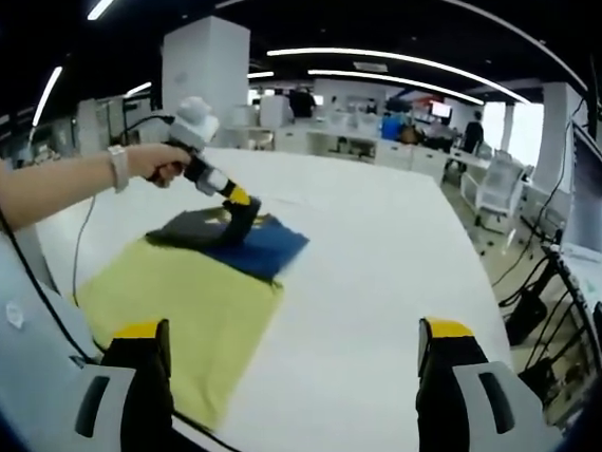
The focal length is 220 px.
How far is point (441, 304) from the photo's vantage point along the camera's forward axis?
306 mm

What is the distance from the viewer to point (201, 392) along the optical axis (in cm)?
18.1

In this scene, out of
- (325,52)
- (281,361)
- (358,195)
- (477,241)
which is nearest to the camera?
(281,361)

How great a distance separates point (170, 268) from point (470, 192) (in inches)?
87.75

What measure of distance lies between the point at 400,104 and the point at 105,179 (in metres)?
6.624

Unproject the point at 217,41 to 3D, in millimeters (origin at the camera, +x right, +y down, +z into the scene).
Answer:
(-1146, -2583, 2177)

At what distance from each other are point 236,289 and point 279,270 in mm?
79

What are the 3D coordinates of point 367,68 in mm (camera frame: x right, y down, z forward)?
(1882, -4386, 4926)

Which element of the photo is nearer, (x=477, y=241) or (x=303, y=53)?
(x=477, y=241)

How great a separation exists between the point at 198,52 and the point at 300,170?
2.857 meters

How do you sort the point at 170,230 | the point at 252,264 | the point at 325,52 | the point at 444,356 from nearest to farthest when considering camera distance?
the point at 444,356 → the point at 252,264 → the point at 170,230 → the point at 325,52

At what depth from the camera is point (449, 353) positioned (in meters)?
0.067

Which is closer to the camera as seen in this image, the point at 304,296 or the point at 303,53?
the point at 304,296

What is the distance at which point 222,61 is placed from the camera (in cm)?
244.0

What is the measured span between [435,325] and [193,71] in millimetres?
3495

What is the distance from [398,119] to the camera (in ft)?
6.955

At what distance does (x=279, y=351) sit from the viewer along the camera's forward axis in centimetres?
24.7

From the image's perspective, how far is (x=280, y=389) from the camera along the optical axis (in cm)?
20.0

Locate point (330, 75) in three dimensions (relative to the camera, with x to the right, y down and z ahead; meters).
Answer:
(0.923, -4.575, 5.684)

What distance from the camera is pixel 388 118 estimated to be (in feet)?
7.116

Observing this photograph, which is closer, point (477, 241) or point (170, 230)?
point (170, 230)

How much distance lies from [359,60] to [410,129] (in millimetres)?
4446

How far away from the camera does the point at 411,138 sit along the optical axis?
2.075 metres
